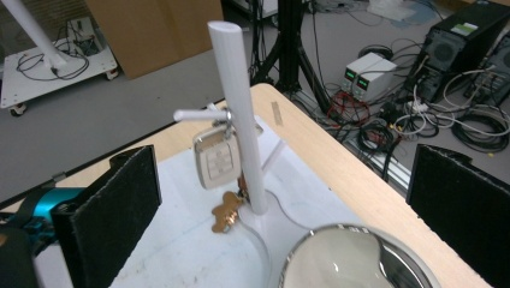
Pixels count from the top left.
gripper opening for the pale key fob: 3.7 centimeters
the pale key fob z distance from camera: 21.4 centimeters
